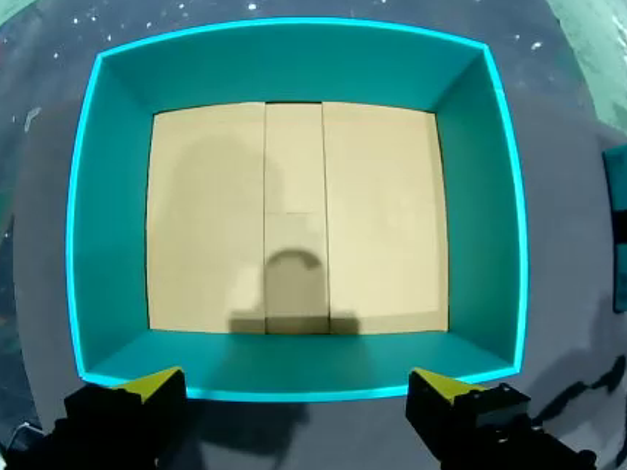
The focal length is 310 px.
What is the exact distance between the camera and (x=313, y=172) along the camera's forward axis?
33.9 cm

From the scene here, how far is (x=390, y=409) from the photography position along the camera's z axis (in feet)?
1.07

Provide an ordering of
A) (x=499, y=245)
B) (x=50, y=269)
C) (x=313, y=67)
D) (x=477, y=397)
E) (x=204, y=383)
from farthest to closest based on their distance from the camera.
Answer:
(x=50, y=269)
(x=313, y=67)
(x=499, y=245)
(x=204, y=383)
(x=477, y=397)

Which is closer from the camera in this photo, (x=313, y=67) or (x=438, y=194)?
(x=313, y=67)

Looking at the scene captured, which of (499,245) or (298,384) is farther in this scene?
(499,245)

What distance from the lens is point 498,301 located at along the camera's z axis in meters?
0.24

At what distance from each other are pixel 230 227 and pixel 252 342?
4.96 inches

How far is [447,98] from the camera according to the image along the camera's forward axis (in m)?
0.31

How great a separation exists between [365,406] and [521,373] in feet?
0.79

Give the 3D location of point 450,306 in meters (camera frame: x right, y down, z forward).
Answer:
(0.162, 0.081, 0.331)

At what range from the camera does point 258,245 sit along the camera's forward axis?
13.03 inches

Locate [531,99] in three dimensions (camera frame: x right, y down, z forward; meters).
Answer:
(0.347, -0.227, 0.368)

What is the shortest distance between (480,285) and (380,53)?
244 mm

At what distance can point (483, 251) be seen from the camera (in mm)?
266

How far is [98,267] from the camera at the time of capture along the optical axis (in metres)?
0.23

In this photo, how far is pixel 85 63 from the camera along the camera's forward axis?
13.45 inches

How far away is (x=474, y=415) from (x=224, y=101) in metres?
0.37

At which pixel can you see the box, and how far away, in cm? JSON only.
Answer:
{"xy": [104, 208], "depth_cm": 24.0}
